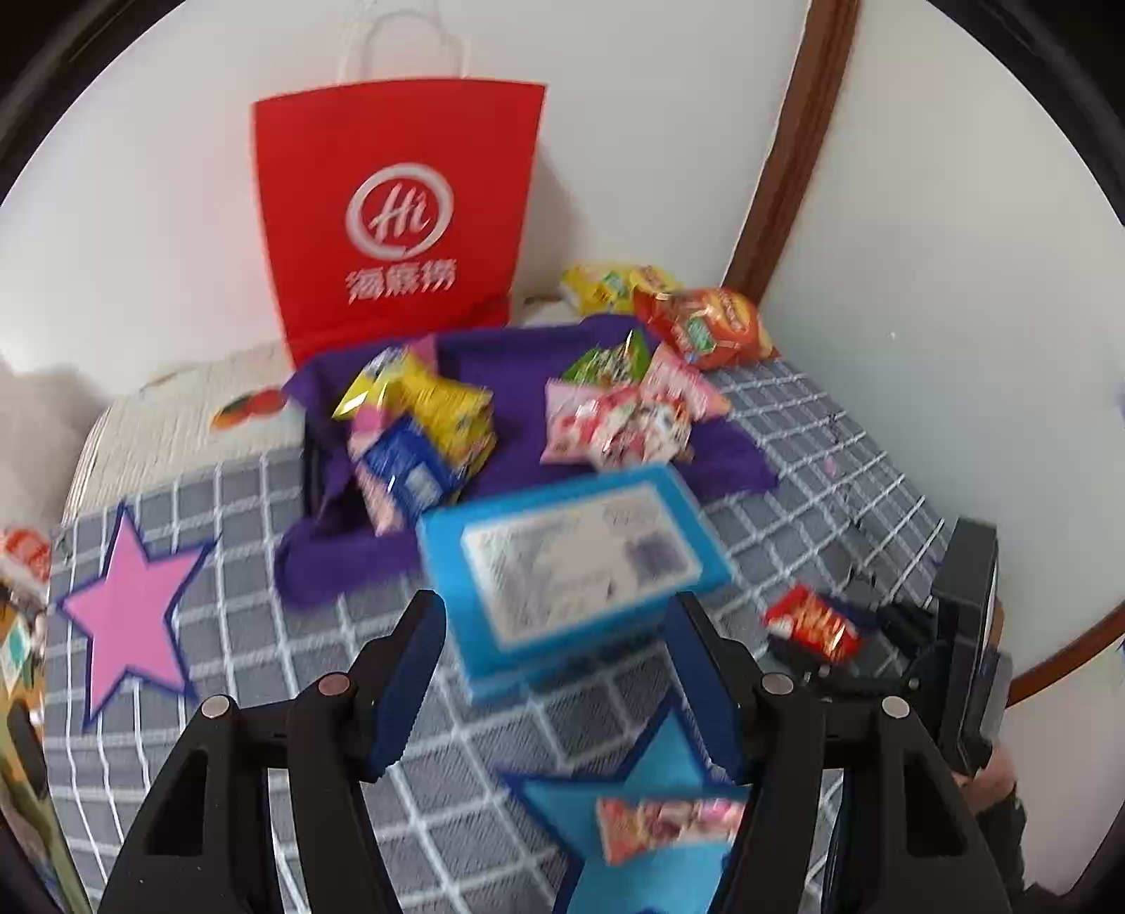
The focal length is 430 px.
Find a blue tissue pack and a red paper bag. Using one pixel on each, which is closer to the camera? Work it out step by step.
Blue tissue pack: at (545, 576), depth ≈ 20.5 cm
Red paper bag: at (392, 188), depth ≈ 25.3 cm
Comparison: 20.5 < 25.3
Answer: blue tissue pack
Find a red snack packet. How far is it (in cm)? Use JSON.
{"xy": [799, 616], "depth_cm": 25.9}
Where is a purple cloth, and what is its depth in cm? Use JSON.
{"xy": [330, 553], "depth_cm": 21.7}
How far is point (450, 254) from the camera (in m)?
0.327
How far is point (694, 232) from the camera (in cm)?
55.9
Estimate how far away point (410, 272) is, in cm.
32.3
